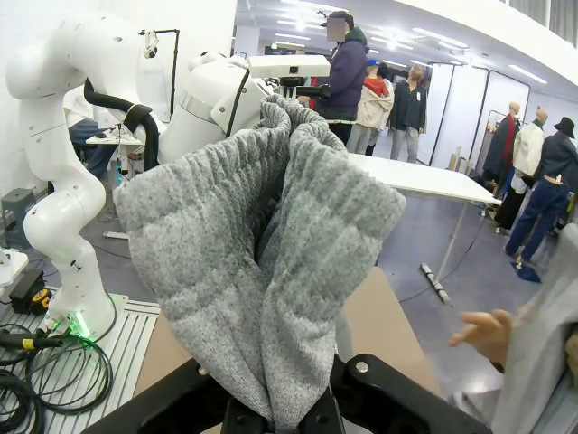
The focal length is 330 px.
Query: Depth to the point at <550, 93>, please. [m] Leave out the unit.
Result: 4.256
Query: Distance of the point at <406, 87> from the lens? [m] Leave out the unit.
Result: 3.839
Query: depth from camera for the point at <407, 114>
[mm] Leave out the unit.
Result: 3930
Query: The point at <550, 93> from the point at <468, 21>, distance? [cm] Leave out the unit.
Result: 279.9
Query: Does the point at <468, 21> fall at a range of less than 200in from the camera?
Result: Yes
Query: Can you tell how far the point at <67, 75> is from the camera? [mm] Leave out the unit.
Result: 484
